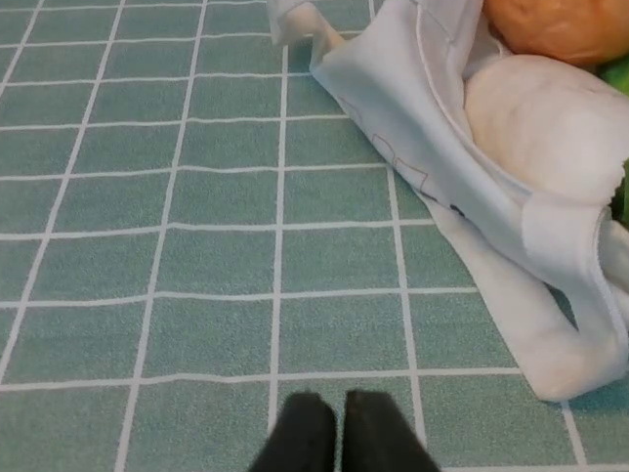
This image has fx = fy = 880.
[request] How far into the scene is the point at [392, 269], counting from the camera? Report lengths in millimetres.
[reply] 327
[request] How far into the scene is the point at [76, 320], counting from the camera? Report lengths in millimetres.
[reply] 312
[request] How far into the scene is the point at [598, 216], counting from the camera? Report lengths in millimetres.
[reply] 254
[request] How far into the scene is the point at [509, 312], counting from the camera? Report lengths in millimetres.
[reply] 305
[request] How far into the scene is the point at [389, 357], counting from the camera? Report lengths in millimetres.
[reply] 296
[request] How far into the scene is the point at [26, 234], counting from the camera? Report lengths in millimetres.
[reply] 347
